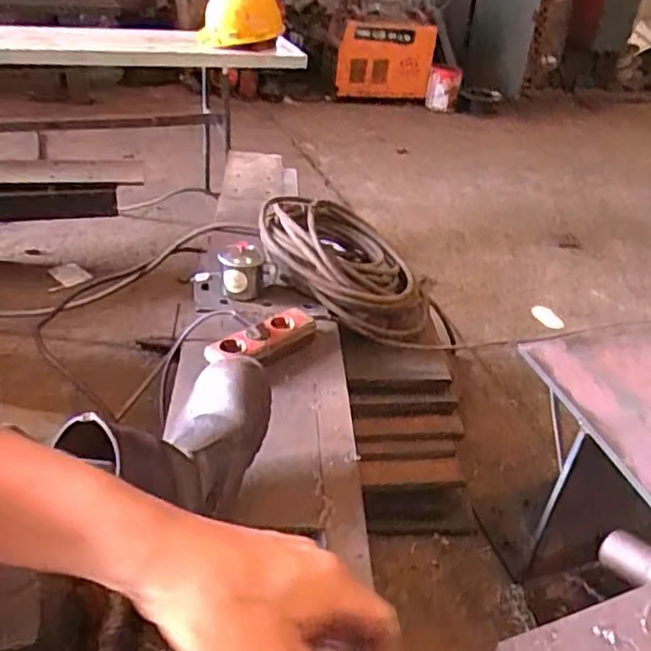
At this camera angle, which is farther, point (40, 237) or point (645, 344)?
point (40, 237)

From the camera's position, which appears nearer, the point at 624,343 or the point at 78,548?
the point at 78,548

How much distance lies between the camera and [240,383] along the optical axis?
0.796m

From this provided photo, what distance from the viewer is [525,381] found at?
166.7cm

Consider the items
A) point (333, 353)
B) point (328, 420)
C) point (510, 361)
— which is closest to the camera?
point (328, 420)

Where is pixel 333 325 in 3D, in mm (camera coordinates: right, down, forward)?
(16, -1, 1188)

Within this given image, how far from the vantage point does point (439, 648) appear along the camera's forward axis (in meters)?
1.094

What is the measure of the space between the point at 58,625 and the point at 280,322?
0.536 meters

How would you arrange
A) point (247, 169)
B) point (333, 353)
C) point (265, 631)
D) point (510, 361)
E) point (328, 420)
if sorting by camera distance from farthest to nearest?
point (247, 169), point (510, 361), point (333, 353), point (328, 420), point (265, 631)

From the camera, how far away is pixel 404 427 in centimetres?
124.1

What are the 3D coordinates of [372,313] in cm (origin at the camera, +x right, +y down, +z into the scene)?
(9.3, -2.4, 127.2)

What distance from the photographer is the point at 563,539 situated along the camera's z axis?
3.779 ft

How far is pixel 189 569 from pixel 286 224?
1.041m

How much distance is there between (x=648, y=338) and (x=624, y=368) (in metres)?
0.156

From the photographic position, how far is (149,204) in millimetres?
2305

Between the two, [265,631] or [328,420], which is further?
[328,420]

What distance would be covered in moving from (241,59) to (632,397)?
166.8cm

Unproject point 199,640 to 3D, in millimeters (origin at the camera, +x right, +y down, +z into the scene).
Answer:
(-56, 141, 306)

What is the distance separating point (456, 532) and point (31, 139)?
1.874 meters

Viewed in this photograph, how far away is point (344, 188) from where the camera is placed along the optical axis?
280.2 centimetres

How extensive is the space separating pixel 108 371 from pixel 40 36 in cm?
129.7

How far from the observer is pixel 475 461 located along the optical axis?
1538 millimetres

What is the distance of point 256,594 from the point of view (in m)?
0.312
